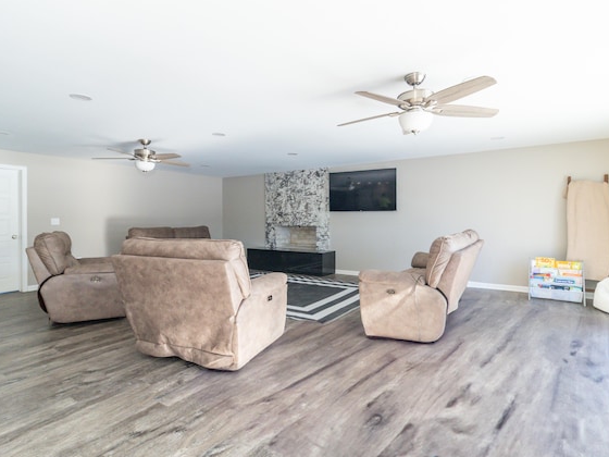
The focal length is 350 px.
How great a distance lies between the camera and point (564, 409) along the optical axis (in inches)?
83.1

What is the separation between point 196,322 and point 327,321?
1727 mm

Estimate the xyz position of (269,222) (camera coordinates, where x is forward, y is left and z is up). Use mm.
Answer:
(8250, 831, 143)

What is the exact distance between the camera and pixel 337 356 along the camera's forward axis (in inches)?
117

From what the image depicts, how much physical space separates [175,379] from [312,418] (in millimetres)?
1113

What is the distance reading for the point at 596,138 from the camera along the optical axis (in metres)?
4.87

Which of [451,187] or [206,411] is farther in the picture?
[451,187]

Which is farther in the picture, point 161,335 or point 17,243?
point 17,243

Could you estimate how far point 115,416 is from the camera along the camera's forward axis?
6.81 ft

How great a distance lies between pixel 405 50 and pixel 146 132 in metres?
3.44

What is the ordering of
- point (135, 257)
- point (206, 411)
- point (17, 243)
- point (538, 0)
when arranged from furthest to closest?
1. point (17, 243)
2. point (135, 257)
3. point (206, 411)
4. point (538, 0)

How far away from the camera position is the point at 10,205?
18.5 ft

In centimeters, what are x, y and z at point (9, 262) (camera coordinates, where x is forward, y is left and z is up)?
(565, 473, -55)

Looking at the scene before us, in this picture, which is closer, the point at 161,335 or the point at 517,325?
the point at 161,335

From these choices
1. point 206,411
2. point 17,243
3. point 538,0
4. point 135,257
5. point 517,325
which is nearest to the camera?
point 538,0

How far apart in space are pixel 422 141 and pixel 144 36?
3964mm

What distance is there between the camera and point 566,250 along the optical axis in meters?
5.18

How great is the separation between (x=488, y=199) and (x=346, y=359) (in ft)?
13.6

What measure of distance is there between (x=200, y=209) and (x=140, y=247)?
19.6 ft

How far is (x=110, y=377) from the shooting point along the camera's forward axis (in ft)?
8.49

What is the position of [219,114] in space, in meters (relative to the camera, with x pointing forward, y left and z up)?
(3.74, 0.91, 1.22)

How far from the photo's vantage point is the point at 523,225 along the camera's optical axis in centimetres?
545

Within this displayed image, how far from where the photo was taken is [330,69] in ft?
8.56
